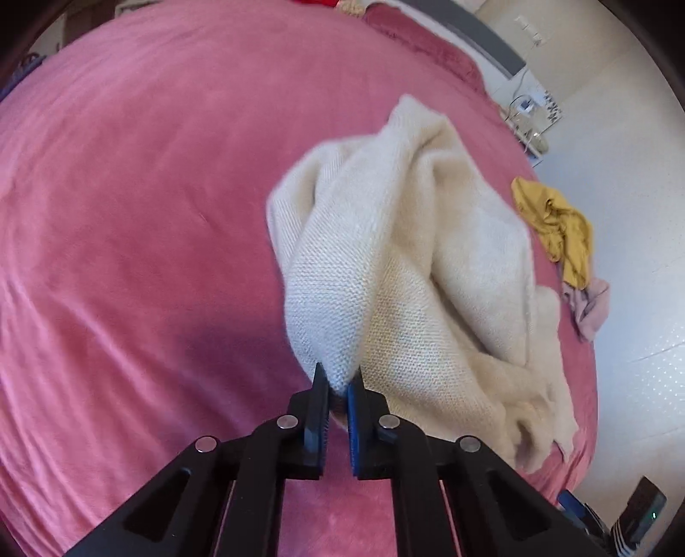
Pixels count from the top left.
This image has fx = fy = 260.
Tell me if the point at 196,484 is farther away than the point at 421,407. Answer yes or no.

no

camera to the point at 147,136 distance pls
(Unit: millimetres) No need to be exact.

I'd say 143 millimeters.

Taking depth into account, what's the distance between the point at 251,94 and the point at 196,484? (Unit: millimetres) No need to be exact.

Straight line: 306 millimeters.

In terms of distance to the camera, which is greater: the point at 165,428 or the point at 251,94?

The point at 251,94, it's more distant.

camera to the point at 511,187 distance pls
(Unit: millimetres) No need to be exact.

Somewhere near 409 millimeters.

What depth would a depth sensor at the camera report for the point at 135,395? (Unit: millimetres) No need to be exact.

It's 99 millimeters away.

